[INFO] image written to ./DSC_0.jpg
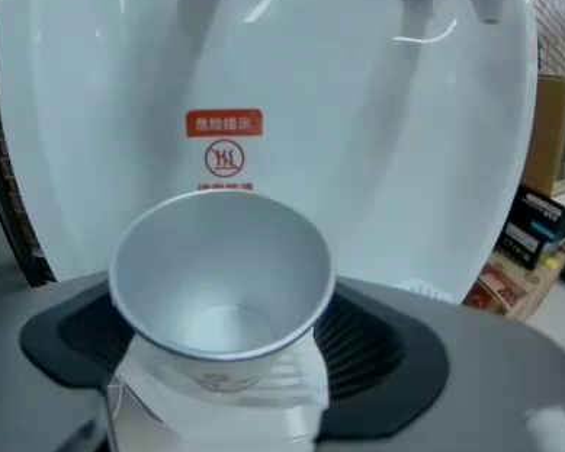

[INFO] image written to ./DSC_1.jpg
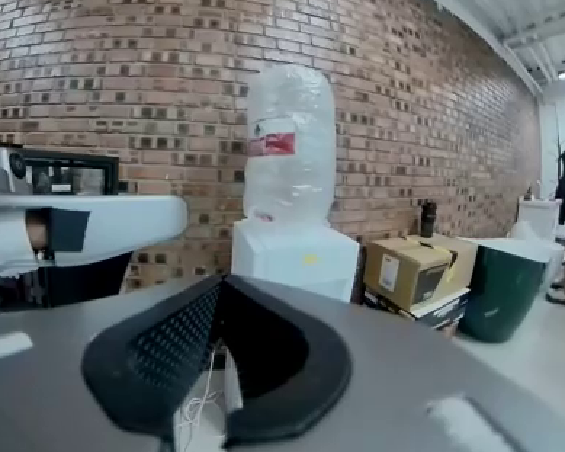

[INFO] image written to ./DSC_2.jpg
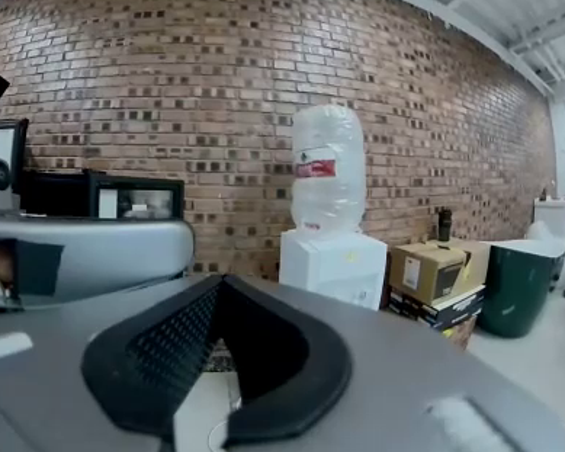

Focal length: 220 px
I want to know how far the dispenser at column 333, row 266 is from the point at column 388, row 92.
1125 mm

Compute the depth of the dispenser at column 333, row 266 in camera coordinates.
708 mm

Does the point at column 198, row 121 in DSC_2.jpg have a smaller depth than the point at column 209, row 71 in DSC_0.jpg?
no

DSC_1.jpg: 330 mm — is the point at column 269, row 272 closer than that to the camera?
no

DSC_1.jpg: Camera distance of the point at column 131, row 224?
94 mm

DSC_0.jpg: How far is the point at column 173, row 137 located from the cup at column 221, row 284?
174 mm

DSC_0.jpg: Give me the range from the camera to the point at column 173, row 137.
198 mm

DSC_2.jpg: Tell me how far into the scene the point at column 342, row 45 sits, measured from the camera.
1023 mm

